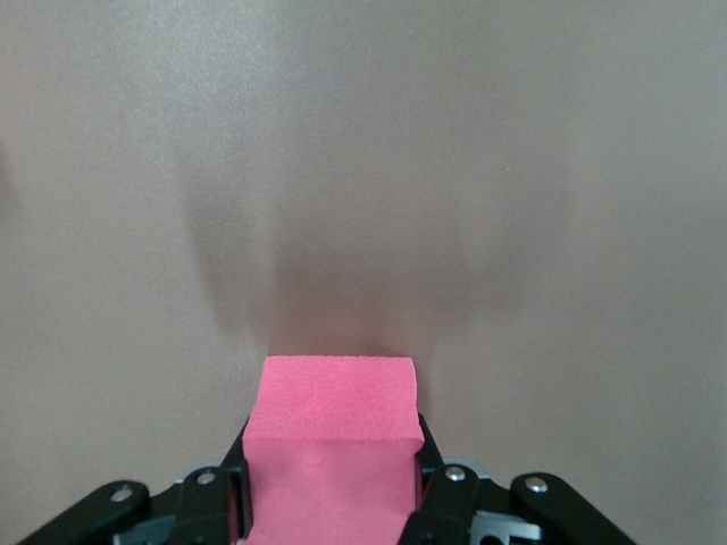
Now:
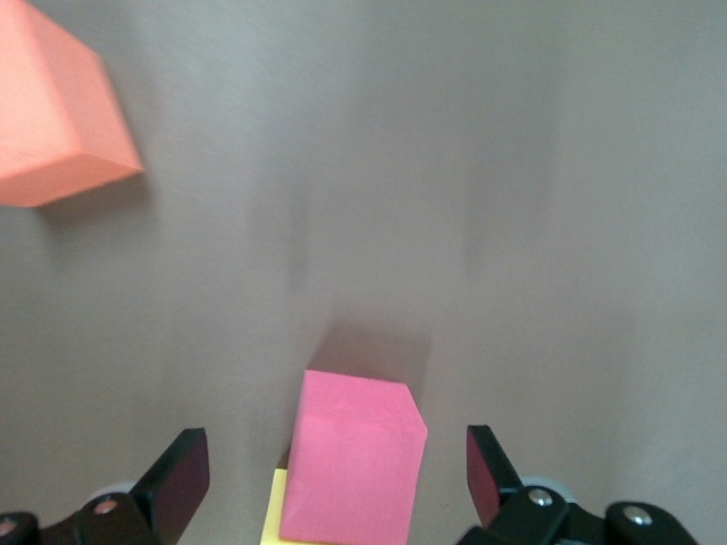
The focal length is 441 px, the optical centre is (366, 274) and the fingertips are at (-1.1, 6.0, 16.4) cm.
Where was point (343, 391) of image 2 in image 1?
[315, 383]
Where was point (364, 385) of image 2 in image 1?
[348, 367]
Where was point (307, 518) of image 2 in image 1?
out of view
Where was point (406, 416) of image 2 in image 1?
[394, 412]
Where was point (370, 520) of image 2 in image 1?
out of view
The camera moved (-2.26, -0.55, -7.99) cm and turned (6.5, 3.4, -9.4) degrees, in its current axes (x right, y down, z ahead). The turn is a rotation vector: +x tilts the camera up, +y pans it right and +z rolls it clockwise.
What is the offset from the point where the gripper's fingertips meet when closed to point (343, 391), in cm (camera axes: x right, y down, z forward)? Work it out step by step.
Same point in image 1: (315, 383)
Lens distortion: small
Corrected for the turn = (315, 383) rotated by (-6.5, -3.4, 9.4) degrees = (264, 426)
Shift in x = 264 - 343 = -79 px
Pixels from centre = 264 - 366 = -102 px
Depth = (focal length · move right - pixels from centre · move ahead) / shift = (441 · (-2.26) - (-102) · (-7.99)) / (-79) = (-996.66 - 814.98) / (-79) = -1811.64 / (-79) = 22.9 cm
Right of the camera = (x - centre x) · depth / focal length = (343 - 366) · 22.9 / 441 = -1.2 cm
Down from the camera = (y - centre y) · depth / focal length = (391 - 274) · 22.9 / 441 = 6.1 cm
Offset = (right, down, depth) - fingertips = (-1.2, 6.1, 22.9) - (-1.1, 6.0, 16.4) = (-0.1, 0.1, 6.5) cm
If I closed now, would that point be between the fingertips? no
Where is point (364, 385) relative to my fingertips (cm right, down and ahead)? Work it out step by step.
Same point in image 1: (348, 367)
Lens distortion: small
Corrected for the turn = (348, 367) rotated by (-6.5, -3.4, 9.4) degrees = (301, 415)
Shift in x = 301 - 364 = -63 px
Pixels from centre = 301 - 366 = -65 px
Depth = (focal length · move right - pixels from centre · move ahead) / shift = (441 · (-2.26) - (-65) · (-7.99)) / (-63) = (-996.66 - 519.35) / (-63) = -1516.01 / (-63) = 24.1 cm
Right of the camera = (x - centre x) · depth / focal length = (364 - 366) · 24.1 / 441 = -0.1 cm
Down from the camera = (y - centre y) · depth / focal length = (385 - 274) · 24.1 / 441 = 6.1 cm
Offset = (right, down, depth) - fingertips = (-0.1, 6.1, 24.1) - (-1.1, 6.0, 16.4) = (1.0, 0.1, 7.7) cm
If I closed now, would that point be between the fingertips? no
